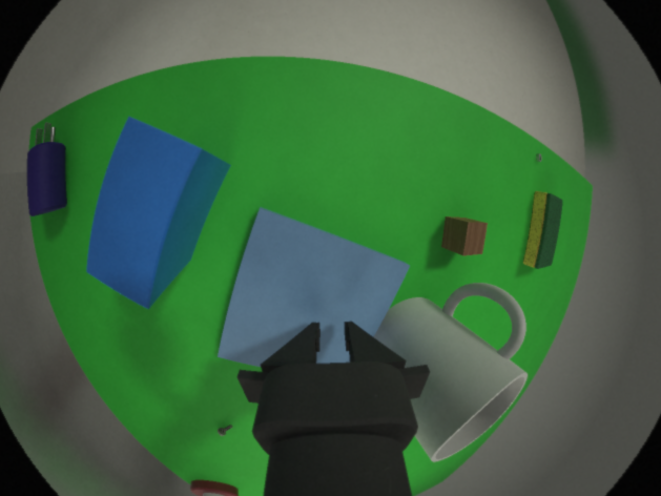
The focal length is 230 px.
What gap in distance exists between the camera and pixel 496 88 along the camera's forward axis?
1062 mm

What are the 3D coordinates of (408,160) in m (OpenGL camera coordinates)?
(0.054, 0.062, -0.146)

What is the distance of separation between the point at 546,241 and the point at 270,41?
118.2 cm

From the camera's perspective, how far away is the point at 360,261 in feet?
0.48

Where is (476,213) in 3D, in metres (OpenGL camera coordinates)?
(0.133, 0.031, -0.177)

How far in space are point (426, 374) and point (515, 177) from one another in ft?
0.75

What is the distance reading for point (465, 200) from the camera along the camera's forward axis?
0.556 feet

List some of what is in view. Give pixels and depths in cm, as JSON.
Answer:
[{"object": "mug", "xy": [455, 367], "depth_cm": 10.4}, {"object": "box", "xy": [150, 210], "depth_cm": 5.9}, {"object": "tile", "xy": [305, 290], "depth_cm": 14.2}, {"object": "block", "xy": [463, 235], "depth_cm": 14.9}, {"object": "sponge", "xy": [543, 230], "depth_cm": 19.1}]

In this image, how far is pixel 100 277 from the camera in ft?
0.19

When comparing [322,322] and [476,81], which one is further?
[476,81]

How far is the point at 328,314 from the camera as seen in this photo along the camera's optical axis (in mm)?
151

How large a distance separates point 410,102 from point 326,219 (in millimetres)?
106

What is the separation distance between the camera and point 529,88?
1150 mm

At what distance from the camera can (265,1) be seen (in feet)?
2.01

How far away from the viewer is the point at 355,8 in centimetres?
72.7

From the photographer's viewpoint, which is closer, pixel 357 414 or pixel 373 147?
pixel 357 414

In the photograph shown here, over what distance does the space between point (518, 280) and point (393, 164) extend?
248 mm

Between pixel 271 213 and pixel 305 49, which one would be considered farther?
pixel 305 49
